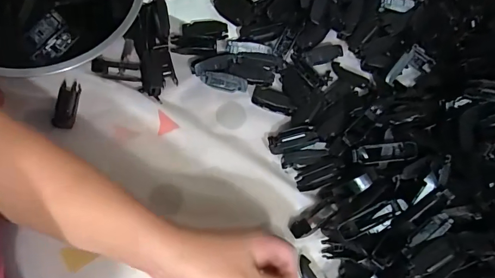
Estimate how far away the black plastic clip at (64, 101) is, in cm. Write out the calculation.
Edges: (74, 80), (62, 129)
Actual size ~ 5.0 cm
Size in pixels = sqrt((74 - 62)**2 + (129 - 80)**2) = 50 px
Focal length ~ 380 px
Distance = focal length * actual size / size in pixels = 380 * 5.0 / 50 = 38.0 cm
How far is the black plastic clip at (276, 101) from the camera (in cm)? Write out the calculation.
Edges: (252, 92), (296, 108)
Actual size ~ 4.9 cm
Size in pixels = sqrt((296 - 252)**2 + (108 - 92)**2) = 47 px
Distance = focal length * actual size / size in pixels = 380 * 4.9 / 47 = 39.6 cm
